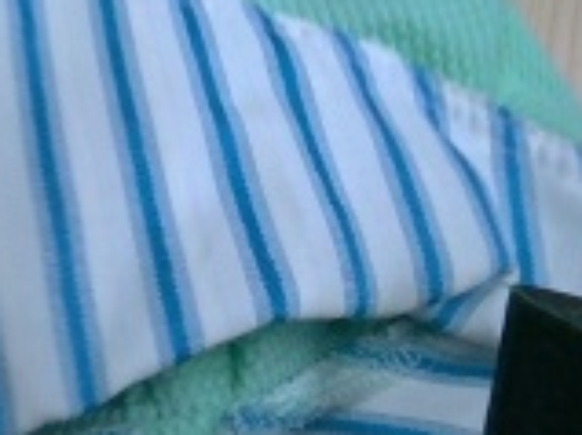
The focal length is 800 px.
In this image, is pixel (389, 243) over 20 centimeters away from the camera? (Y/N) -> N.
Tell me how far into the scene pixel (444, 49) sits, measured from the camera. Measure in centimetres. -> 16.6 centimeters.
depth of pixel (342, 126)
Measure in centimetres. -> 13.1 centimeters.
